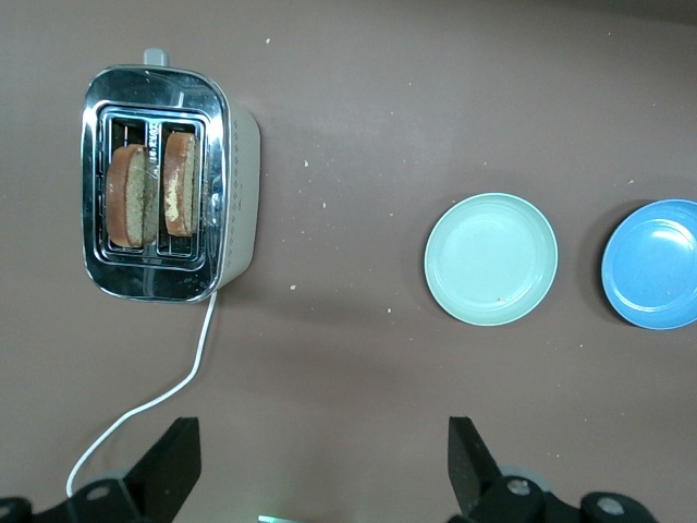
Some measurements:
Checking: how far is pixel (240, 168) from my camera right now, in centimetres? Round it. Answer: 49 centimetres
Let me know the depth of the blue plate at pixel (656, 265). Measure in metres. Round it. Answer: 0.64 metres
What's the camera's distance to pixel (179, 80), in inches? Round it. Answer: 17 inches
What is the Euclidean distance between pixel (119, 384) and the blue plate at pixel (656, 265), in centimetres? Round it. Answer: 85 centimetres
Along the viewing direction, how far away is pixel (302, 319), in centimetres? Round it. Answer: 65 centimetres
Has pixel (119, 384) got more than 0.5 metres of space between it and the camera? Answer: yes
